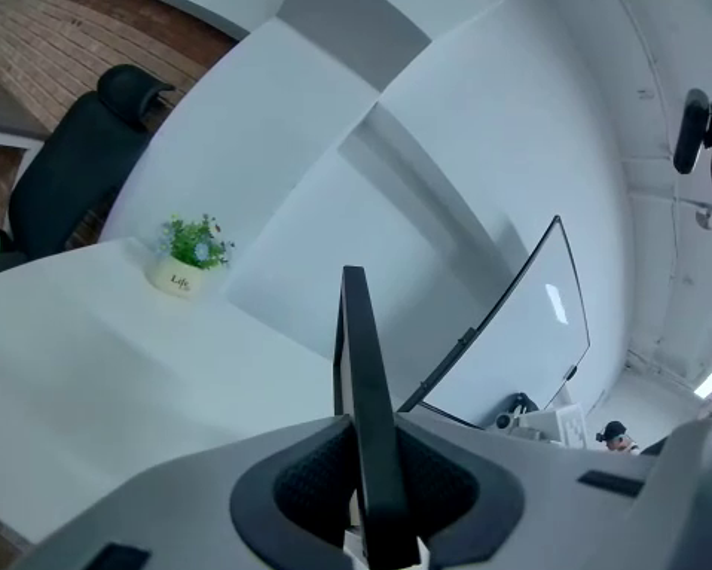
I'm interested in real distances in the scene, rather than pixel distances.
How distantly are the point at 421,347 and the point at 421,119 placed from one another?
2.994 feet

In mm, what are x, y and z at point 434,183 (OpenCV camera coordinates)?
(283, -374, 765)

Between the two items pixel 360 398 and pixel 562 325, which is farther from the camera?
pixel 562 325

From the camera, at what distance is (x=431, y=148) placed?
639mm

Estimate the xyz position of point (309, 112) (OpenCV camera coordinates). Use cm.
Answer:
(-12.1, -44.9, 50.9)

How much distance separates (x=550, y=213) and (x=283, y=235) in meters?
1.19

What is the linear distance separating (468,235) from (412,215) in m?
0.28

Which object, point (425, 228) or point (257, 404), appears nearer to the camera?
point (257, 404)

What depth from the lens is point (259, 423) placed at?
309 mm

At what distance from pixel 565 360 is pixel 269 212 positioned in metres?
1.68

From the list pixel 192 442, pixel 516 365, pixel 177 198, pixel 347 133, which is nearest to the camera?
pixel 192 442

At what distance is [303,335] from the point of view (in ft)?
2.78

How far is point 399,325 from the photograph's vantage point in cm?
94.2

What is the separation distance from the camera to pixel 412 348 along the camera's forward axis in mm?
993

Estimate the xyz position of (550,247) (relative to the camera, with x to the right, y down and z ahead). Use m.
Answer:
(0.744, -0.160, 0.694)

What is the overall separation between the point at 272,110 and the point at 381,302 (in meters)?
0.73

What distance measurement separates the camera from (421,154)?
665 mm

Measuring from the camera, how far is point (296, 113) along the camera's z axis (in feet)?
1.65

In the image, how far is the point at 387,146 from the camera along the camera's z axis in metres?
0.75

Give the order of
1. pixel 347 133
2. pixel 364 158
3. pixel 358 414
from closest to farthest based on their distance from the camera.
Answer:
pixel 358 414 < pixel 347 133 < pixel 364 158

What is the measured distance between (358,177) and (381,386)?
78.5cm

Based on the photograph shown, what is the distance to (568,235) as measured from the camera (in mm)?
930
